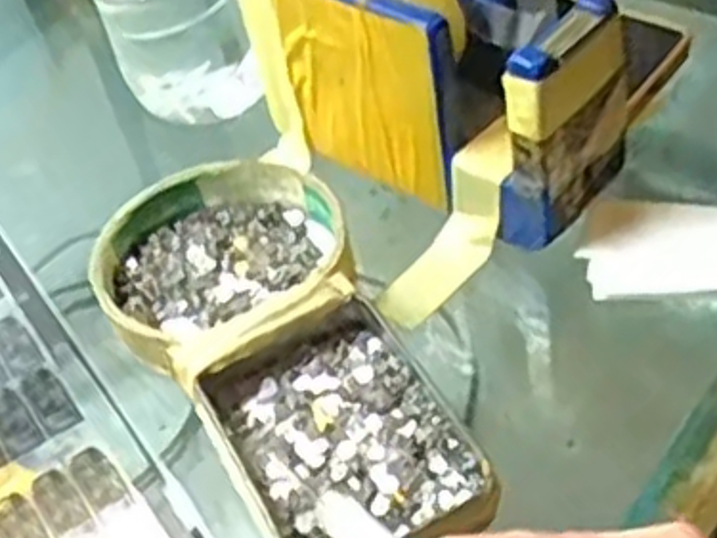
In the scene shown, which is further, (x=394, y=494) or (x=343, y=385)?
(x=343, y=385)

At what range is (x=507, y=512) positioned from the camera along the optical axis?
569 millimetres

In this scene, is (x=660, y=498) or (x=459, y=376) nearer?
(x=660, y=498)

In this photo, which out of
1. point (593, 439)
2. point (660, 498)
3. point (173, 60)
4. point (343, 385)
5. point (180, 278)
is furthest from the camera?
point (593, 439)

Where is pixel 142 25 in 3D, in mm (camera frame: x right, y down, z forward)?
(-82, -93, 436)

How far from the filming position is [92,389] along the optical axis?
1.172 ft

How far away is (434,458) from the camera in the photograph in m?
0.317

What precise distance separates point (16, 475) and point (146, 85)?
0.180m

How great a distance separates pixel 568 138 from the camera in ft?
1.140

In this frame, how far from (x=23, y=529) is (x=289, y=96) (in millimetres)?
178

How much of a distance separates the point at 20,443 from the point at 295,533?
0.094 metres

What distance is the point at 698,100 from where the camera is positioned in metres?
0.579

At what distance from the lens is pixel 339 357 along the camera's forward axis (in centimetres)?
35.6

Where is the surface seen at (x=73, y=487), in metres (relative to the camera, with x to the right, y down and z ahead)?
(-0.081, 0.062, 0.332)

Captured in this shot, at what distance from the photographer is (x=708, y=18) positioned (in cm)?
52.0

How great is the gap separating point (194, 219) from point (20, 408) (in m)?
0.091

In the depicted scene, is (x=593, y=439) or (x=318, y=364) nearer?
(x=318, y=364)

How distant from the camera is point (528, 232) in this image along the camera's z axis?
369 mm

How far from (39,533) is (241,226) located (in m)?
0.127

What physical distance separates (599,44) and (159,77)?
19.0 cm

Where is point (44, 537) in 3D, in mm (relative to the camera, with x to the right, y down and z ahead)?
(-86, 74, 322)

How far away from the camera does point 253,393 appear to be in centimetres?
35.0

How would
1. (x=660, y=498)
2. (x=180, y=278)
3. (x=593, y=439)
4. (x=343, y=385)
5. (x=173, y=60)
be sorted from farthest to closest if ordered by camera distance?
(x=593, y=439)
(x=173, y=60)
(x=180, y=278)
(x=343, y=385)
(x=660, y=498)
